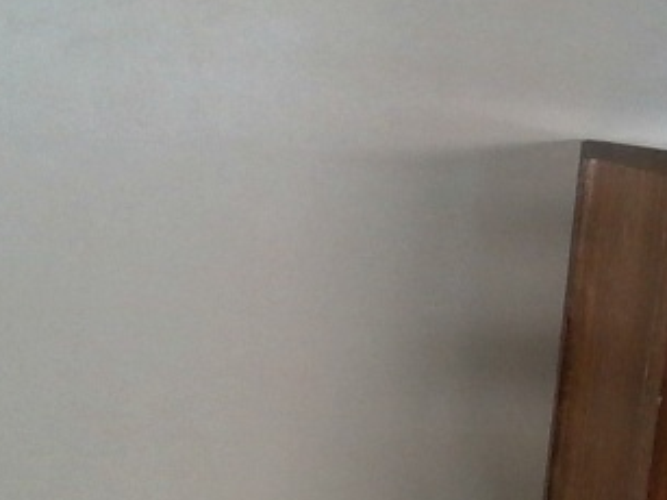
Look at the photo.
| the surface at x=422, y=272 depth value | 59.0 centimeters |
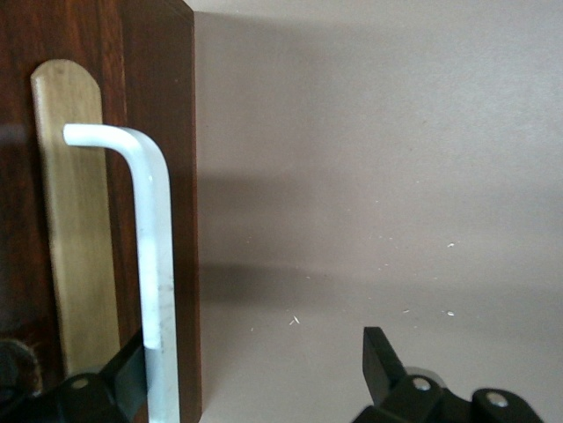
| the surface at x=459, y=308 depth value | 25.7 centimeters |
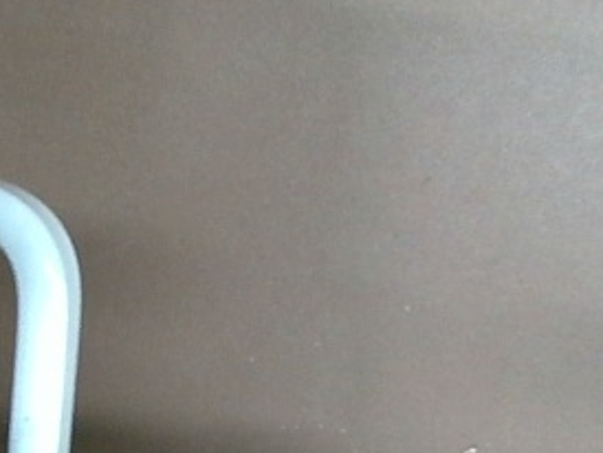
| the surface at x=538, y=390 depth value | 27.8 centimeters |
